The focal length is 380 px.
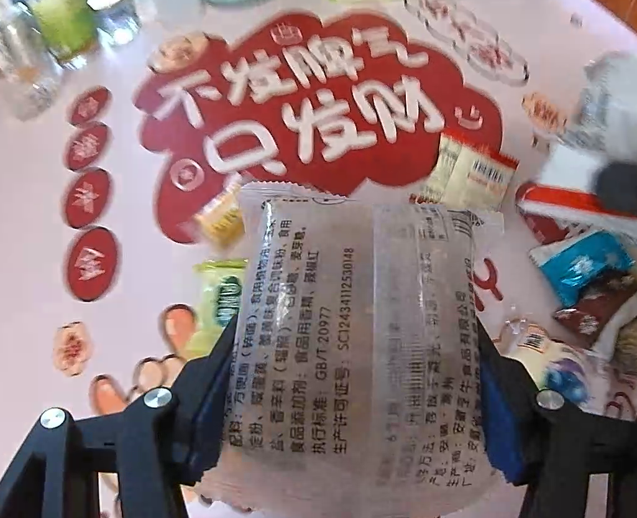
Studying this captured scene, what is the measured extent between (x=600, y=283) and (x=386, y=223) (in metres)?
0.213

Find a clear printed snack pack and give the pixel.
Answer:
(361, 347)

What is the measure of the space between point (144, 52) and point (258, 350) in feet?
1.442

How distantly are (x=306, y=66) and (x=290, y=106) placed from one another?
0.063 metres

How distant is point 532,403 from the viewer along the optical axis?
0.236 feet

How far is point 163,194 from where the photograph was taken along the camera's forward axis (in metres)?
0.285

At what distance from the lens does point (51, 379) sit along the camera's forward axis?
0.222 meters

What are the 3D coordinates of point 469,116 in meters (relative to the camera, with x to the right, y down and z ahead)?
(0.137, -0.129, 0.313)

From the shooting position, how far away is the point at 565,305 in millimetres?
226

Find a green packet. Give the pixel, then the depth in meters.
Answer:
[224,291], 0.226 meters

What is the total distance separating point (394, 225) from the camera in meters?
0.113

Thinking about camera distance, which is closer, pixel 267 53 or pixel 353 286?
pixel 353 286

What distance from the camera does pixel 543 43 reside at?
37.5 centimetres

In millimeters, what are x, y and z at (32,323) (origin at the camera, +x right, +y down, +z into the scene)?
(-229, 56, 240)

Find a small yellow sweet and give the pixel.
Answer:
[221, 216]

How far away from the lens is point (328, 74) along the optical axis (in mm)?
341

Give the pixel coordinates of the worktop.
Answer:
(10,241)

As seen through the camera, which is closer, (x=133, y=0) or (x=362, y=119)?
(x=362, y=119)

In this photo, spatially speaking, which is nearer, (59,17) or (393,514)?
(393,514)

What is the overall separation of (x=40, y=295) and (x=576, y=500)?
33.9cm

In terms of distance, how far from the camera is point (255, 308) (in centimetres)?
10.1
